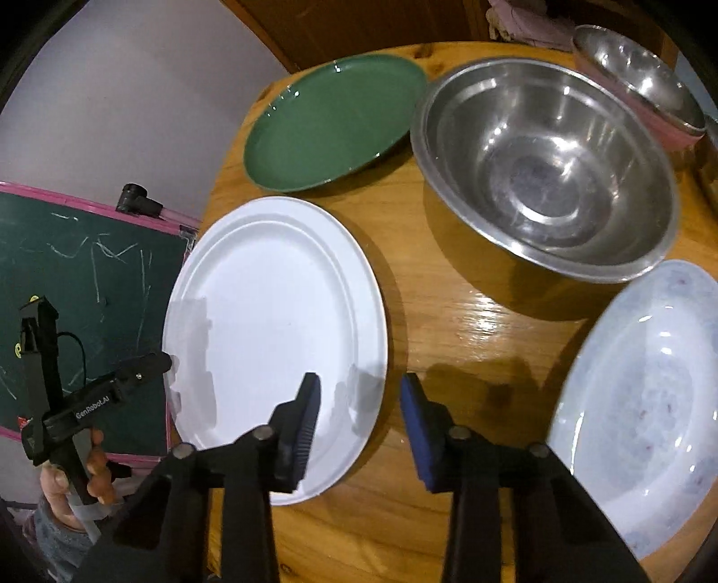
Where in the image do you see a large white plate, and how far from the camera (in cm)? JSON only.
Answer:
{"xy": [269, 305], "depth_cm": 19.0}

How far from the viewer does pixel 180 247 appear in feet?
1.48

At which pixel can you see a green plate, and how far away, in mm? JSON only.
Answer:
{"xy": [332, 121], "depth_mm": 199}

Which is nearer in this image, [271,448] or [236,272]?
[271,448]

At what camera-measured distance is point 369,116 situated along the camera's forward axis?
18.2 centimetres

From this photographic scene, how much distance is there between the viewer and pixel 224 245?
210mm

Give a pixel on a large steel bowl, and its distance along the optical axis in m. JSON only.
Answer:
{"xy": [543, 171], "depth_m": 0.126}

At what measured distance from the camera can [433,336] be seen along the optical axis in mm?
144

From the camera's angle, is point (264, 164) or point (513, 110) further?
point (264, 164)

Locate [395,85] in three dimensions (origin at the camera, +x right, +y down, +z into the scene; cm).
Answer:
(2.9, -18.3, 17.0)

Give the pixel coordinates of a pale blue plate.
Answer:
(651, 404)

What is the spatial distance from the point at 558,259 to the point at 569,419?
0.239ft

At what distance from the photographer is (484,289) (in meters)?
0.14

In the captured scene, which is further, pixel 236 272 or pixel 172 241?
pixel 172 241

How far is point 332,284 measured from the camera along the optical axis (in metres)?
0.16

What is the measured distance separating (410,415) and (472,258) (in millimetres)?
92

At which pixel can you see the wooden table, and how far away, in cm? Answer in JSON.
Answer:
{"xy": [449, 323], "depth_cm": 14.2}

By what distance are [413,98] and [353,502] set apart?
11.15 inches

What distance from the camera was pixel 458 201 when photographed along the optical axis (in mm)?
100

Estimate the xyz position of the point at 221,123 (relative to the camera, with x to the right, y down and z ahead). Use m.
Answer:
(-0.504, -0.668, 0.733)

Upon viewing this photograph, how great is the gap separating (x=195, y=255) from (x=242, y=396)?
134 millimetres

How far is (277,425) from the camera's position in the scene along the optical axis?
0.08 m
